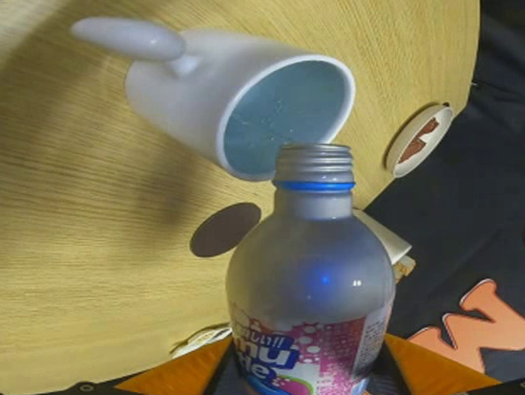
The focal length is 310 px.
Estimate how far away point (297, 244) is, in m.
0.101
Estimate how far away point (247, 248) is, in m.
0.108
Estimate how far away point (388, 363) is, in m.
0.114
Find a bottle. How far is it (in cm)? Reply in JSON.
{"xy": [309, 272], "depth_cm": 9.7}
